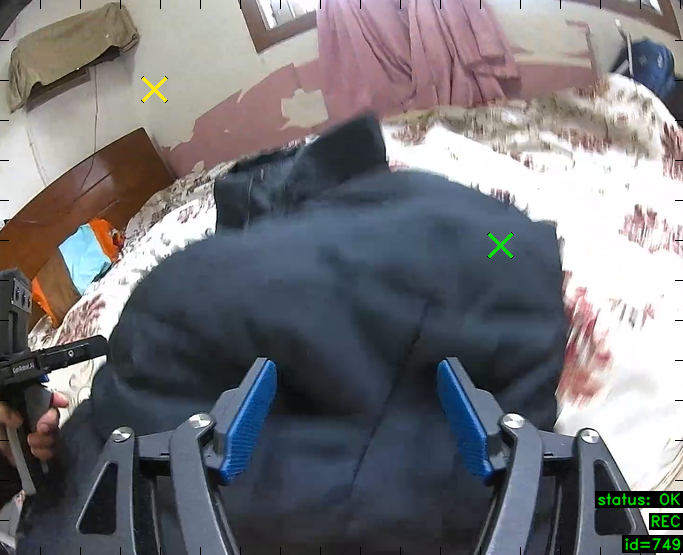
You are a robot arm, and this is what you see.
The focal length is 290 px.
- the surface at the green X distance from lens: 17.8 centimeters
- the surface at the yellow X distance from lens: 110.7 centimeters
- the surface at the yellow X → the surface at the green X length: 179.9 centimeters
